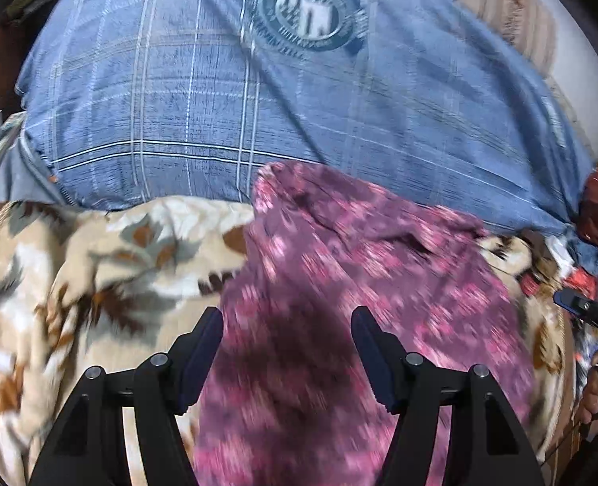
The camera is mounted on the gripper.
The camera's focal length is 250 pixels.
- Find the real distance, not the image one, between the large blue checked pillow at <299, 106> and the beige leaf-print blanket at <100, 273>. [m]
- roughly 0.299m
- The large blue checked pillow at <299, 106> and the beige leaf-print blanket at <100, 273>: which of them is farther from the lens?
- the large blue checked pillow
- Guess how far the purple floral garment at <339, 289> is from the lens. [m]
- roughly 0.264m
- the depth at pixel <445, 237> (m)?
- roughly 0.316m
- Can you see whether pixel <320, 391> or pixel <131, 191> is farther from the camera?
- pixel <131, 191>
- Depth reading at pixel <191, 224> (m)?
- roughly 0.276m
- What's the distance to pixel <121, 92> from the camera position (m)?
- roughly 0.208m
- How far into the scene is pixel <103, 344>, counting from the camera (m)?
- roughly 0.155m
